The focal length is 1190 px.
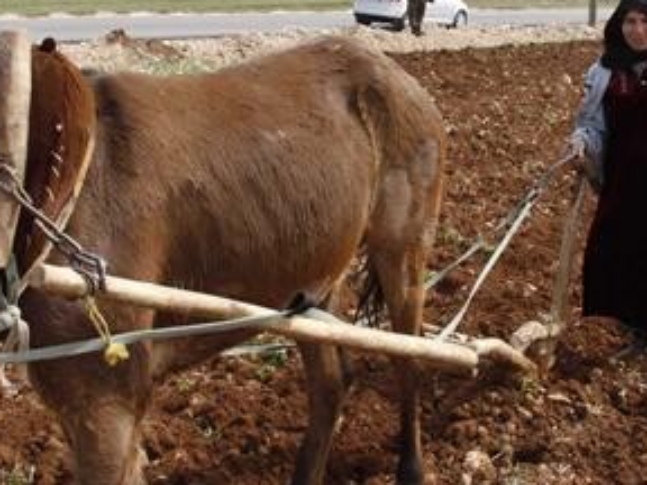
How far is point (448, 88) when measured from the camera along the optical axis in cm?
1589

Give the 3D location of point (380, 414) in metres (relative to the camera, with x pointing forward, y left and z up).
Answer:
(5.72, -0.27, -0.82)

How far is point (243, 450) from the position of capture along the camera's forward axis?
536 centimetres

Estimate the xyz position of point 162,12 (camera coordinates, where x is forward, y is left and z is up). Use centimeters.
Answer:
(3662, 497, 713)

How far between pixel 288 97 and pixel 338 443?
1879 millimetres

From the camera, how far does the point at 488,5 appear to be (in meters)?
52.5

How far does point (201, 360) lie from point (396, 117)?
1306mm

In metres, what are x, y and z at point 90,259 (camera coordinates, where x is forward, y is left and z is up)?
(3.01, 0.59, -0.04)

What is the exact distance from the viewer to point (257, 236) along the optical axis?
3851 mm

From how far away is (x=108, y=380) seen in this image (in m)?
3.34

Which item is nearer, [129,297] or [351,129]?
[129,297]

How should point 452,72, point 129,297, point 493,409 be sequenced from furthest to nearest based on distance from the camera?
1. point 452,72
2. point 493,409
3. point 129,297

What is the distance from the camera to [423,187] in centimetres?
479

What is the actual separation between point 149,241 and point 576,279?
4720mm

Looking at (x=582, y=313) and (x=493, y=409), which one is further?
(x=582, y=313)

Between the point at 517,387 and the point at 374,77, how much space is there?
6.42ft

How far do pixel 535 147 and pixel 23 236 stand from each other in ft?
30.2

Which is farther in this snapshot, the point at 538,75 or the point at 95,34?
the point at 95,34

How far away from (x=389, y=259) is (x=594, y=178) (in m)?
1.82

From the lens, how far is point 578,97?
15.7 meters

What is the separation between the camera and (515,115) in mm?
13682

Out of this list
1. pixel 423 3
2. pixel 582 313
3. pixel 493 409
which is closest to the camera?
pixel 493 409

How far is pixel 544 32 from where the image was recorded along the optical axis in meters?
26.8
